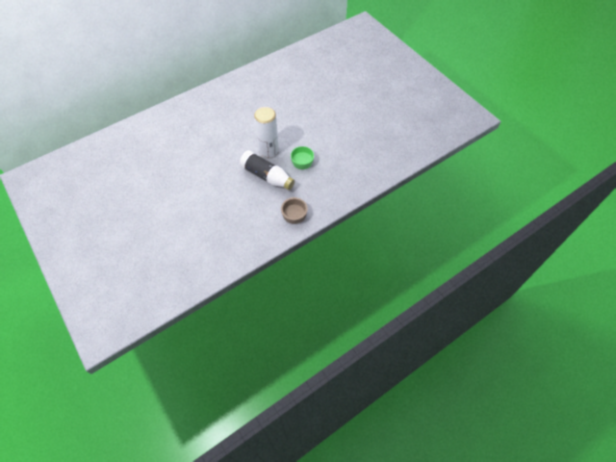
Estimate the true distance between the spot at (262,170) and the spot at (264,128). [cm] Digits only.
10
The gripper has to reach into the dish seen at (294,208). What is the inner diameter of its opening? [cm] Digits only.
6
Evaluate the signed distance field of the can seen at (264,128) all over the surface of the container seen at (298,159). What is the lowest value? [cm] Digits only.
4
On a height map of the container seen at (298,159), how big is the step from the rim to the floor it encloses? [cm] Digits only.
2
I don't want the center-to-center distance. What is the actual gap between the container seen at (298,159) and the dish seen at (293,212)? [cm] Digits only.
10
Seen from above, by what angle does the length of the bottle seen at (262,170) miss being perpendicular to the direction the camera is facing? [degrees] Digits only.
35
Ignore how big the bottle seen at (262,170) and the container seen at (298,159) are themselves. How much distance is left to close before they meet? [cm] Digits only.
4
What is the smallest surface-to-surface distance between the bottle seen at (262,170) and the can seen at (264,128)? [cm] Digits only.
2
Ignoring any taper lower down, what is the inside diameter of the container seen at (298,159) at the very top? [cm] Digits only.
6
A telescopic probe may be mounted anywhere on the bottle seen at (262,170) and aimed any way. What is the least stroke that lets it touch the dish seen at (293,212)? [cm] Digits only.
3
